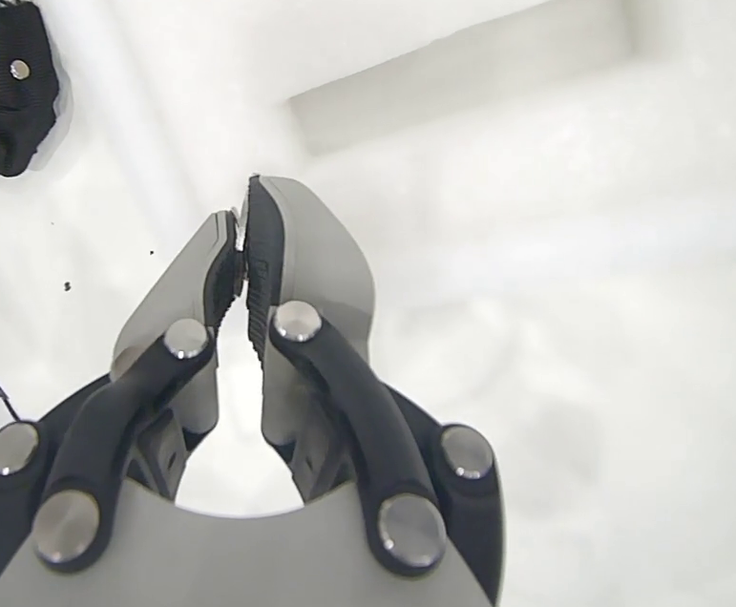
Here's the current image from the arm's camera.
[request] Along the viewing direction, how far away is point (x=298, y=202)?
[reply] approx. 10.6 cm
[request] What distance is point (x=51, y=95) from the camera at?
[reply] approx. 15.8 cm
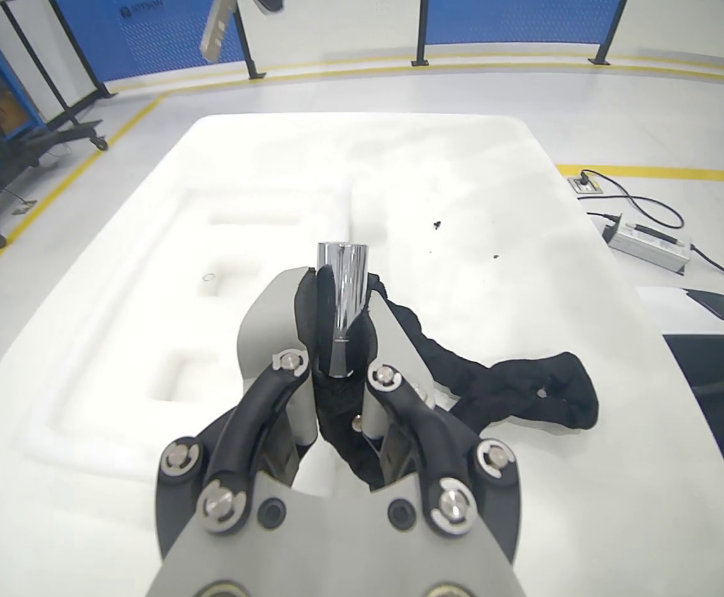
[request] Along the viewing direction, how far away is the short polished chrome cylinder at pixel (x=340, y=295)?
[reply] approx. 10.5 cm
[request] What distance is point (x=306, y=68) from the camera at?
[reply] approx. 260.1 cm
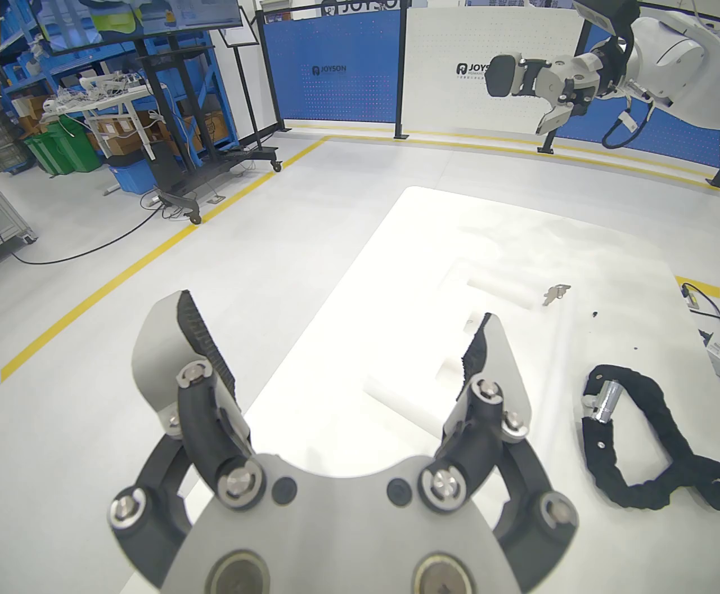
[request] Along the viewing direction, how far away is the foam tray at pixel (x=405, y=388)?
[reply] approx. 31.2 cm
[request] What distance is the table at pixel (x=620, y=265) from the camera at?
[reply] approx. 50.2 cm
